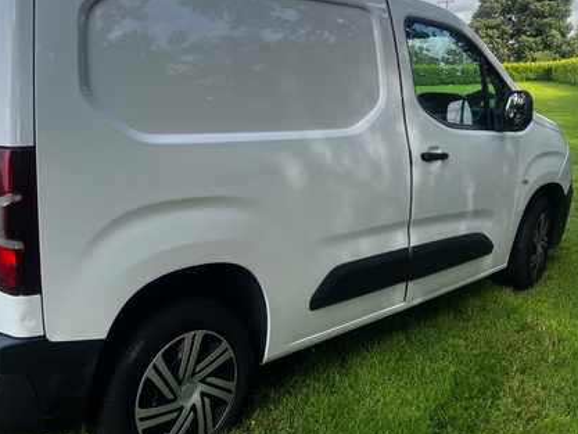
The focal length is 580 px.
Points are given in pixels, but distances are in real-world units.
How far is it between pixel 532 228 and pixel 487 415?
1768 mm

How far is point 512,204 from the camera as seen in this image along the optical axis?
3.80 metres

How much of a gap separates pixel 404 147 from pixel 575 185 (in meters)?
5.99

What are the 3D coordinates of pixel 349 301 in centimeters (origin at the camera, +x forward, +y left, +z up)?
(282, -29, -41)

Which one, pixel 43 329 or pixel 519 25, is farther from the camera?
pixel 519 25

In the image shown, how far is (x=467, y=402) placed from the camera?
9.30 ft

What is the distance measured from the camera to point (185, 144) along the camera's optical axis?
2.04 metres

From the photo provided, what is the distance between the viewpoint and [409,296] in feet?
10.4

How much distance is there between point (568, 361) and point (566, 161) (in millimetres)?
1764

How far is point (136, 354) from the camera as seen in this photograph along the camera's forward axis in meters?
2.04

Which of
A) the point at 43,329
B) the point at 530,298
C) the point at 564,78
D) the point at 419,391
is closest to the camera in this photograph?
the point at 43,329

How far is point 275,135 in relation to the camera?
7.74 feet

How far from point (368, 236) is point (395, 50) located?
931 millimetres

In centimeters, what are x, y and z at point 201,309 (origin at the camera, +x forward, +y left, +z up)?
(224, 34, -36)

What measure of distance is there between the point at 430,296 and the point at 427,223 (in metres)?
0.46

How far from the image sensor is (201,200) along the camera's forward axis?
2.12 metres

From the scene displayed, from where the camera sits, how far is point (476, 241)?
11.6 feet

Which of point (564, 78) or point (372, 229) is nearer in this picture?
point (372, 229)

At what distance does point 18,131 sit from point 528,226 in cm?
343

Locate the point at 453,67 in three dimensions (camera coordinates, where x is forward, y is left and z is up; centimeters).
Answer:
(338, -94, 85)

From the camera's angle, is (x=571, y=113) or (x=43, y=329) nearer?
(x=43, y=329)

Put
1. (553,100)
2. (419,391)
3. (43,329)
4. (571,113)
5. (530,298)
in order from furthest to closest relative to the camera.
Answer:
(553,100), (571,113), (530,298), (419,391), (43,329)

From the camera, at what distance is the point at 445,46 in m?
3.34
